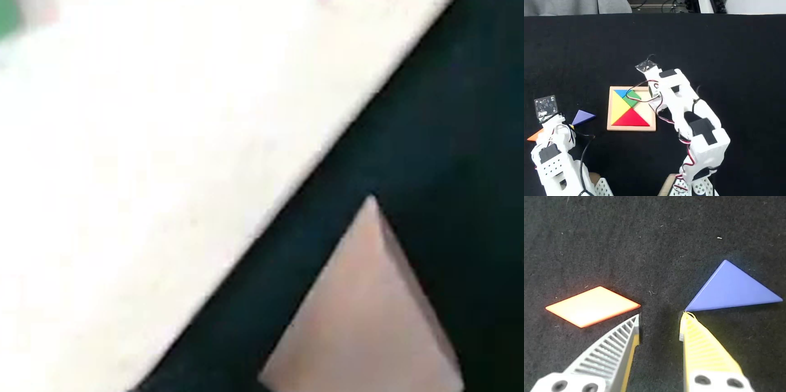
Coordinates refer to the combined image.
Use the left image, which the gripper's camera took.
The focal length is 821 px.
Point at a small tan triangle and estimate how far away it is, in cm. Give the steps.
Position in the image: (363, 333)
Endpoints: (259, 377), (423, 291)
Size in the image = √((423 - 259)² + (377 - 291)²) = 185 px
True size ≈ 2.6 cm
Depth = focal length · true size / size in the image = 821 · 2.6 / 185 = 11.5 cm
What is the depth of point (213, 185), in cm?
10.2
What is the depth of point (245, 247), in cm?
10.3
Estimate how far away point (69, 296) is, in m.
0.111
